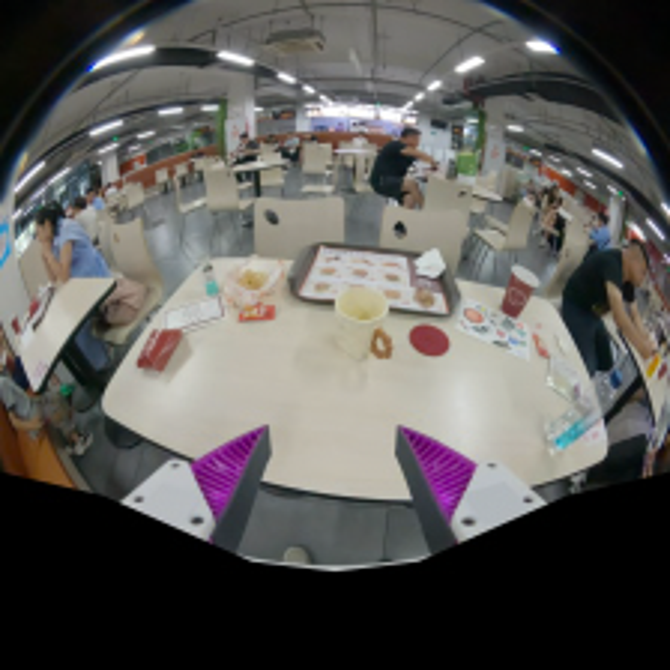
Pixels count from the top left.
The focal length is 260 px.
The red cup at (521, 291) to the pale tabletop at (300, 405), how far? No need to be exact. about 0.58 m
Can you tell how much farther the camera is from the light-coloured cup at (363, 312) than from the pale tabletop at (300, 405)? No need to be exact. about 0.08 m
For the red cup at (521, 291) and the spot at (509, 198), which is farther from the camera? the spot at (509, 198)
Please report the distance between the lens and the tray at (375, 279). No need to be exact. about 0.66 m
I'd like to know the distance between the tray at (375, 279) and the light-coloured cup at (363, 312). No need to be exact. about 0.21 m
